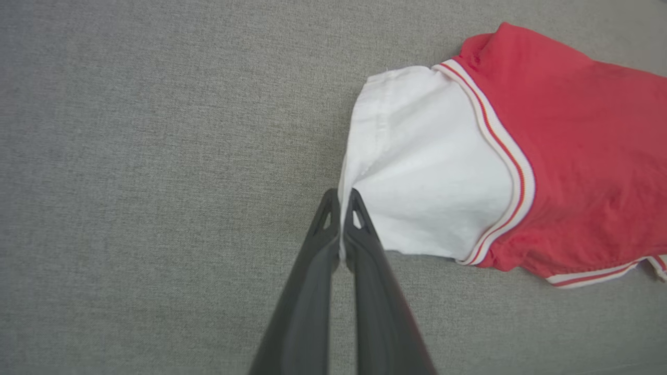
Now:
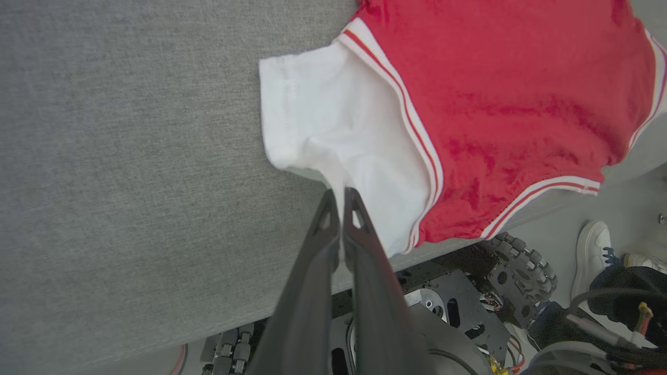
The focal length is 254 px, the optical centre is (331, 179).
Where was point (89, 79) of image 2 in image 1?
[241, 160]
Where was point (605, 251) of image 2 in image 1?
out of view
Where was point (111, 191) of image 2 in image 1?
[224, 246]
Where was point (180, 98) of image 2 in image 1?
[299, 186]
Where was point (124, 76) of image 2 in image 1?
[266, 163]
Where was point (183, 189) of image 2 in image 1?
[278, 259]
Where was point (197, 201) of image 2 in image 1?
[285, 272]
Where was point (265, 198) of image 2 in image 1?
[340, 285]
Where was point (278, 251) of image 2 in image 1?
[337, 341]
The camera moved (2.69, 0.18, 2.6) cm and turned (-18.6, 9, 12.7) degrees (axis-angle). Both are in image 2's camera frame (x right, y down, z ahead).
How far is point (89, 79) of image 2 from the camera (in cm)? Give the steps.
In image 1: (241, 160)
Lens distortion: too large to triangulate
Estimated depth ~ 11.6 cm
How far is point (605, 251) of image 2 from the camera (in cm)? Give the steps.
In image 1: out of view, so can't triangulate
Estimated depth ~ 71.7 cm
